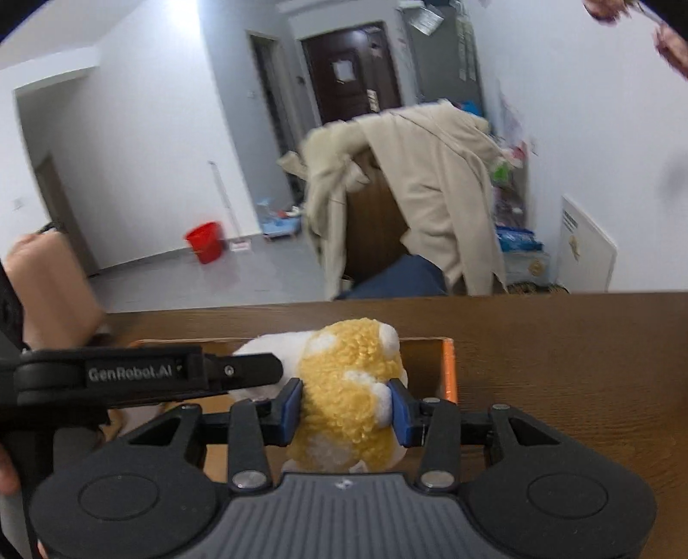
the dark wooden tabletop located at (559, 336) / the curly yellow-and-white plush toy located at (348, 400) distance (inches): 10.5
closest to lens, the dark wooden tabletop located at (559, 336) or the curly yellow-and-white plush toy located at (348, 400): curly yellow-and-white plush toy
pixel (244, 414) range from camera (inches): 3.4
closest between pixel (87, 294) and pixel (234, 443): pixel (234, 443)
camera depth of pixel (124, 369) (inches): 3.7
